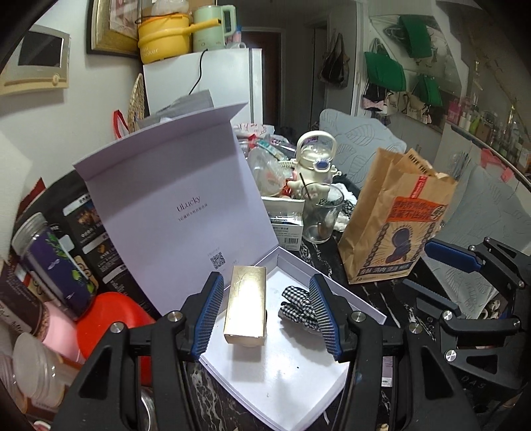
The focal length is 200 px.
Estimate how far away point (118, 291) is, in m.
0.22
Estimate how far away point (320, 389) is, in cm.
21.5
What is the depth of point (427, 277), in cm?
34.8
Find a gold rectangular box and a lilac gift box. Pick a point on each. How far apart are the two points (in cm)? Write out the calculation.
Gold rectangular box: at (244, 328), depth ≈ 19.9 cm
Lilac gift box: at (176, 196), depth ≈ 23.9 cm
Gap in the image plane ≈ 17.3 cm
Depth gap = 23.9 - 19.9 = 4.0 cm
Total distance = √(gap in the image plane² + depth gap²) = √(17.3² + 4.0²) = 17.8 cm
